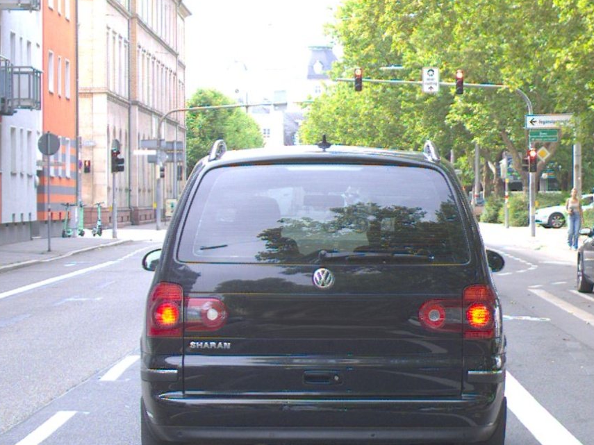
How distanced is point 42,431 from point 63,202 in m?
62.2

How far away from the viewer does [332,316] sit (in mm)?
10537

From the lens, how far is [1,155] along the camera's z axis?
209 feet

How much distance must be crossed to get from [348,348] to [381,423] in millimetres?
358

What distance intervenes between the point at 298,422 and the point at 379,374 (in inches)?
17.2

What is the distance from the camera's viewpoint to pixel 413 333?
10541 millimetres

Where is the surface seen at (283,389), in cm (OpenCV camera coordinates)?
(-6, 74, 1054)

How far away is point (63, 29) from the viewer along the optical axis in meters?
76.5

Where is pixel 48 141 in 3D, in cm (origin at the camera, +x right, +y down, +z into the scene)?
(-748, -244, 7197)

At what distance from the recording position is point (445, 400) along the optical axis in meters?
10.5

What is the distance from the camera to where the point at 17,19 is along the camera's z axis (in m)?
66.4

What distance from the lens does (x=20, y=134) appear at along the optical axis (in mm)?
66919

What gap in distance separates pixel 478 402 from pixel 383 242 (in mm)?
825

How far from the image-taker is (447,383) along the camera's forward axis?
10554 millimetres

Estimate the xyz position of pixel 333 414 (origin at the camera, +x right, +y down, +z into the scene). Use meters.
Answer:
(0.16, 0.86, 10.64)

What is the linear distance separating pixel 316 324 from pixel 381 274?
0.36 m

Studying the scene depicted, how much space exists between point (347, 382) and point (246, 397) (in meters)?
0.46

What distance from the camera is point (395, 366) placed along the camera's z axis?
10.5 meters
